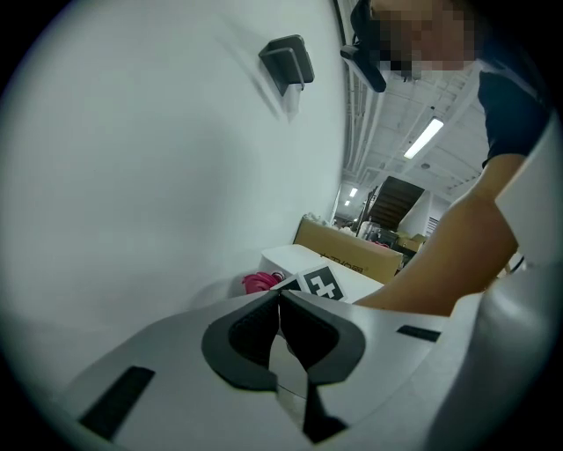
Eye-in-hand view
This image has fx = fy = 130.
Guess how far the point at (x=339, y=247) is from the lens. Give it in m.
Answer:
approximately 0.900 metres
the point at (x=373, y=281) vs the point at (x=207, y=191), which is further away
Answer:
the point at (x=373, y=281)
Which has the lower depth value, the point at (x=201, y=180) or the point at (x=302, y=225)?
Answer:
the point at (x=201, y=180)
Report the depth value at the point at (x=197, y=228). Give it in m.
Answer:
approximately 0.272 metres
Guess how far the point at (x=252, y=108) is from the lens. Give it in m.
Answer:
approximately 0.267 metres
